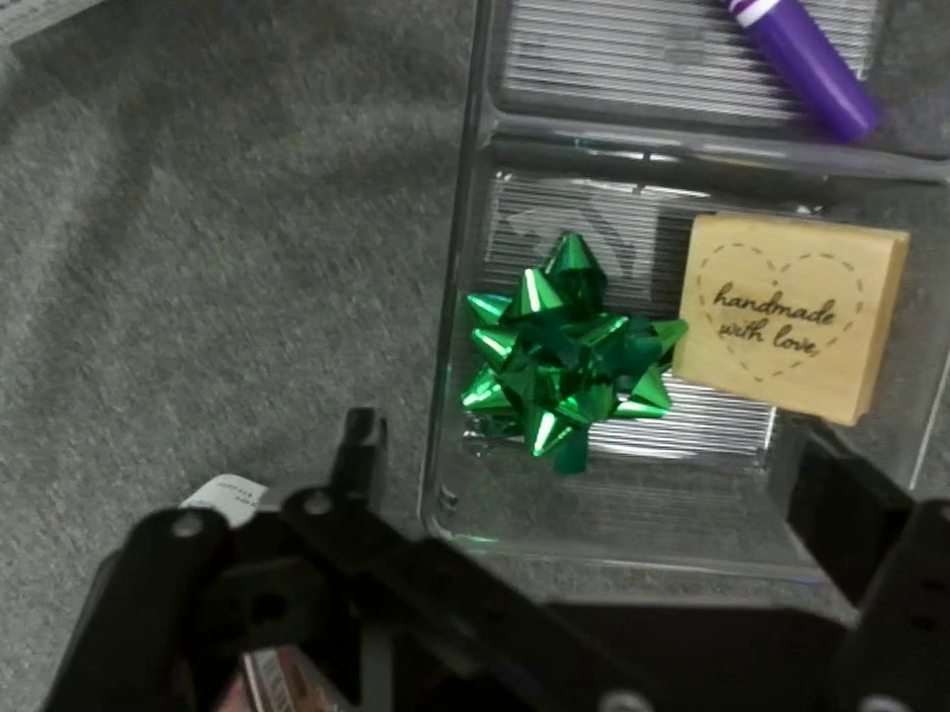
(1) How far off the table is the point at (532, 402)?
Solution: Approx. 2.6 cm.
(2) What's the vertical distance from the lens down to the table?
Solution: Approx. 23.7 cm.
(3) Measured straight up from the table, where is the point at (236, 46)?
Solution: Approx. 0.0 cm.
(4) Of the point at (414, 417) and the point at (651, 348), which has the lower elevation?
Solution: The point at (414, 417).
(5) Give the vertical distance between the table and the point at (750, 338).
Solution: Approx. 3.7 cm.
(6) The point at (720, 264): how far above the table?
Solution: Approx. 3.1 cm.
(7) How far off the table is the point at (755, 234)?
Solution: Approx. 3.5 cm.
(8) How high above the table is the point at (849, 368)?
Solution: Approx. 5.3 cm.
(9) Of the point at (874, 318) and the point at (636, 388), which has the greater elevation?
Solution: The point at (874, 318).
